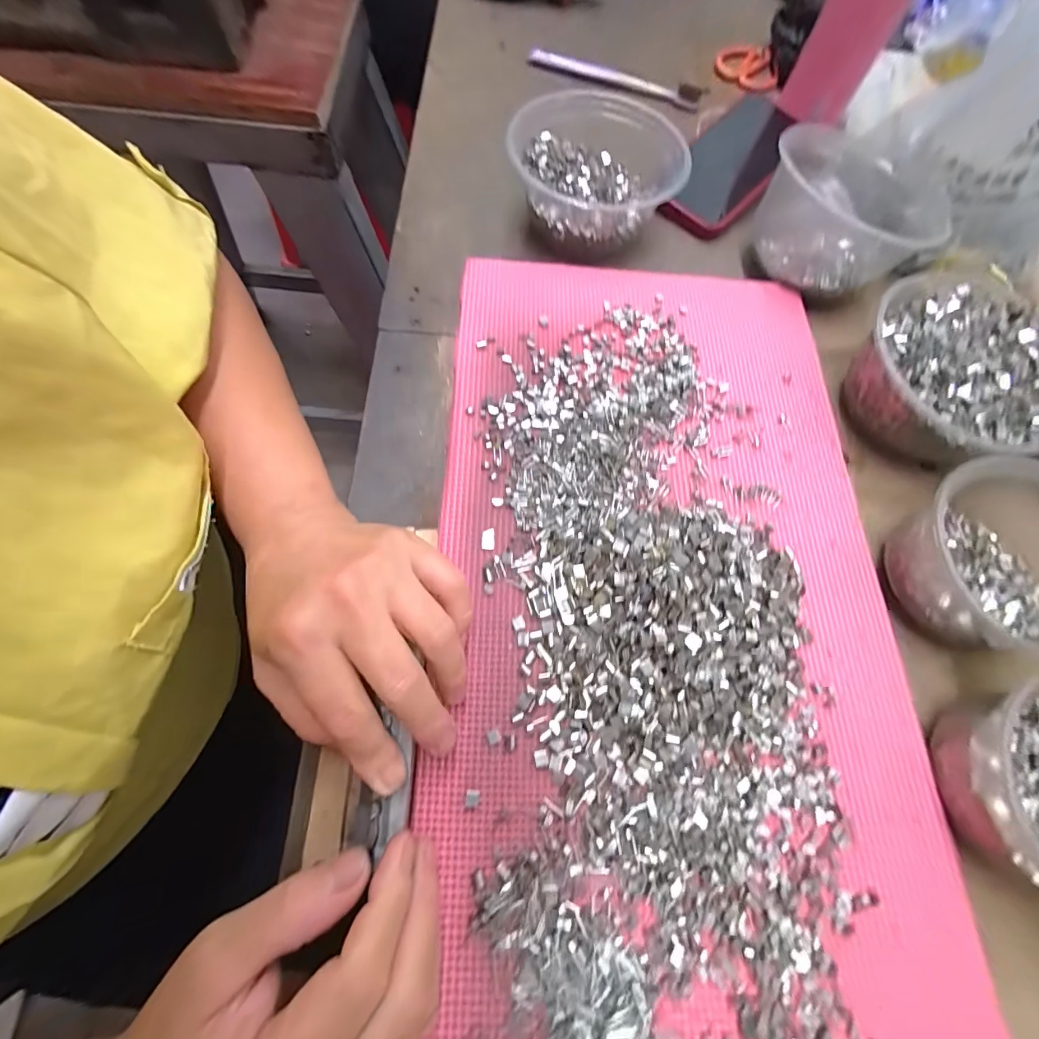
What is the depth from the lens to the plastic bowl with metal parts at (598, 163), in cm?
35.9
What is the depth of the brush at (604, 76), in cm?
45.9
